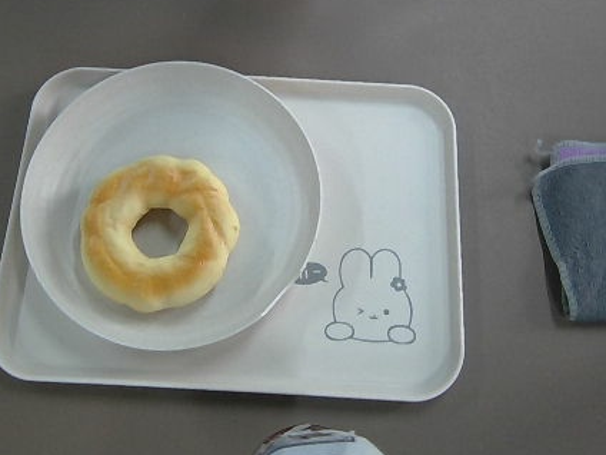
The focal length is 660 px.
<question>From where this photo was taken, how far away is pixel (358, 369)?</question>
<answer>around 440 mm</answer>
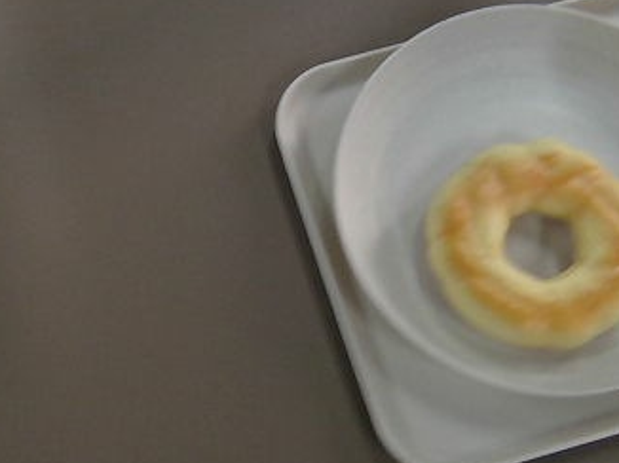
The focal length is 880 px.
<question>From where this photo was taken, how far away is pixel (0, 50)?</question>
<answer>around 471 mm</answer>
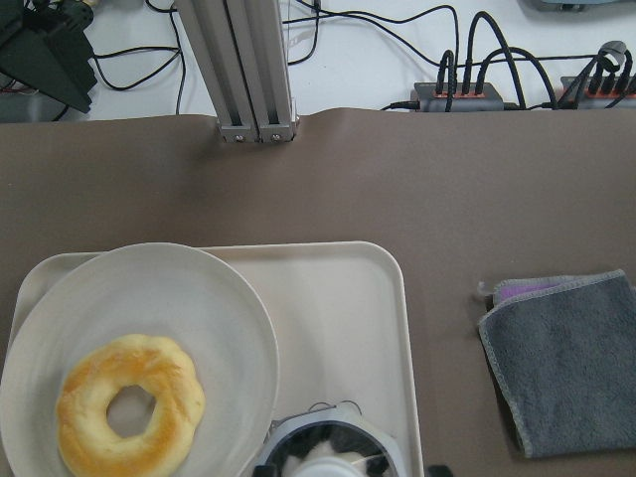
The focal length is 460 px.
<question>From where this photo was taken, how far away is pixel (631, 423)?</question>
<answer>around 323 mm</answer>
